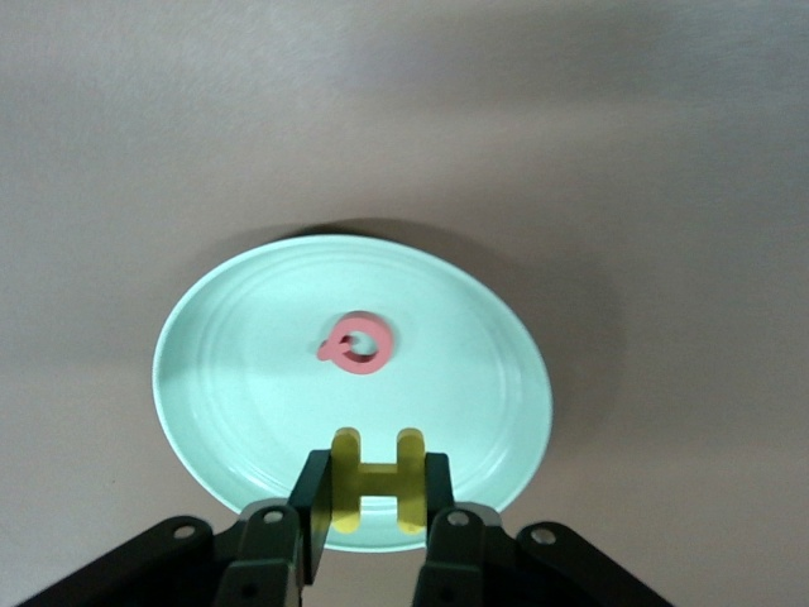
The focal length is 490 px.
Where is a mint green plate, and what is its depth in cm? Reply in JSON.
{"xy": [248, 398], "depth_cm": 27.3}
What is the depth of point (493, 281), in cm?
23.6
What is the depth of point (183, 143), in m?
0.21
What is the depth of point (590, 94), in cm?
19.6
